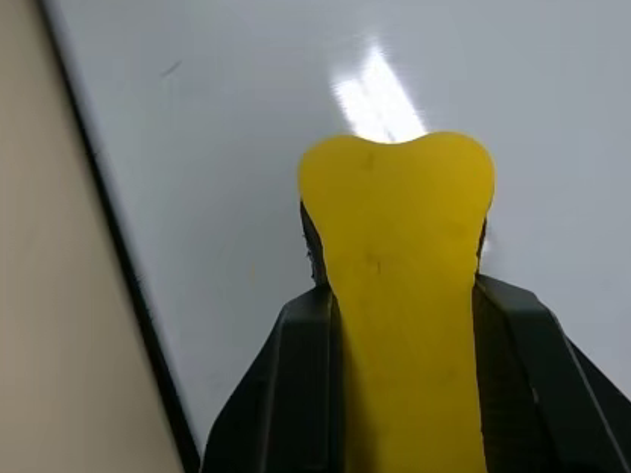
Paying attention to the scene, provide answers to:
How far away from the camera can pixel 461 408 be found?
8.6 cm

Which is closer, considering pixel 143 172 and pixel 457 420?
pixel 457 420

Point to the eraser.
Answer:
(401, 328)

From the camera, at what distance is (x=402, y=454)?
85 millimetres

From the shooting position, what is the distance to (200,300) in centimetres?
13.8

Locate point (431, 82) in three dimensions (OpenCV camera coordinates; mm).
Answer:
(28, -38, 146)

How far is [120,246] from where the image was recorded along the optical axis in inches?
5.65

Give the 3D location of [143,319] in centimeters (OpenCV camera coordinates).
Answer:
(-3.9, 1.9, 13.8)

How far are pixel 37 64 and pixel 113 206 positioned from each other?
0.045 metres

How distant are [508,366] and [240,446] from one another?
0.112 ft

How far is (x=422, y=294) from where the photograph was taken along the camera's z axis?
90 millimetres

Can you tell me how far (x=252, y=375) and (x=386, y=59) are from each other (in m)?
0.101

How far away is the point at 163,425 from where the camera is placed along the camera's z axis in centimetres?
12.9

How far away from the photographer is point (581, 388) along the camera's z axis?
0.218ft

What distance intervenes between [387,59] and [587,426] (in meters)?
0.109

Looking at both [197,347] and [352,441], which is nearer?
[352,441]

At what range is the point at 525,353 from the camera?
70 mm

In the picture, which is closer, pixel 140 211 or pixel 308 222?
pixel 308 222
